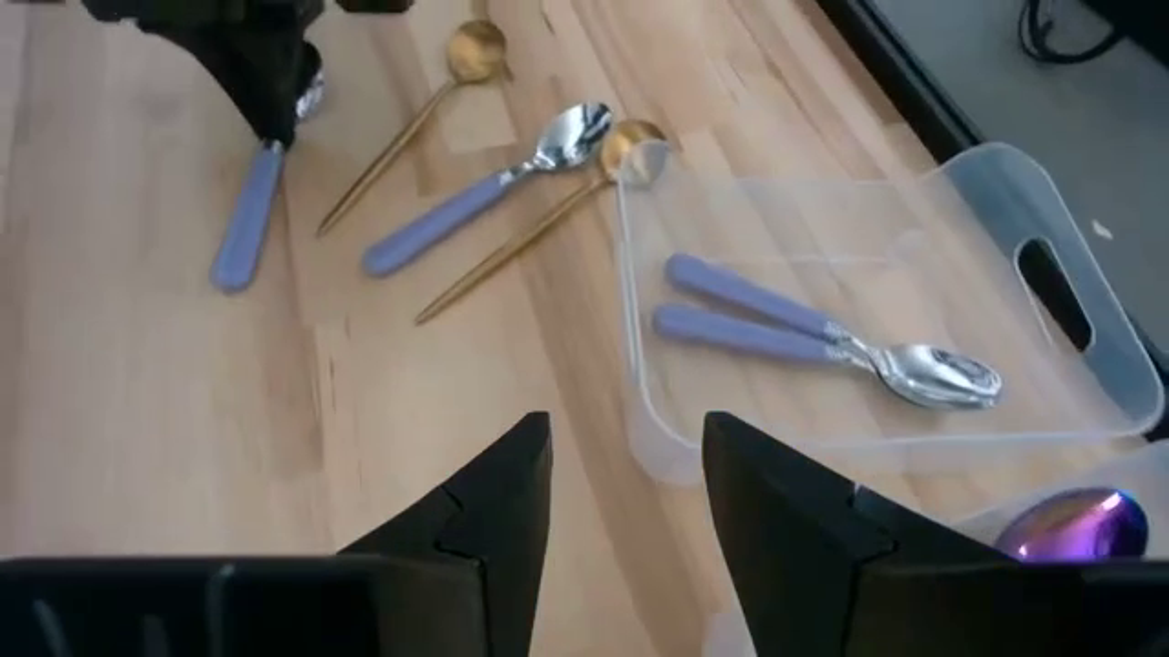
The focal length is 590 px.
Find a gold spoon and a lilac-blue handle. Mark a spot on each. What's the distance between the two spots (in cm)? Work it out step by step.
Gold spoon: at (634, 130), depth: about 33.9 cm
Lilac-blue handle: at (684, 322), depth: about 29.5 cm
Difference across the image: about 11.3 cm
Depth difference = 33.9 - 29.5 = 4.4 cm
Straight-line distance = sqrt(difference across the image^2 + depth difference^2) = sqrt(11.3^2 + 4.4^2) = 12.1 cm
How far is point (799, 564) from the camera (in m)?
0.072
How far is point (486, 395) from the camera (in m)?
0.278
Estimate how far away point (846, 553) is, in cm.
6.2
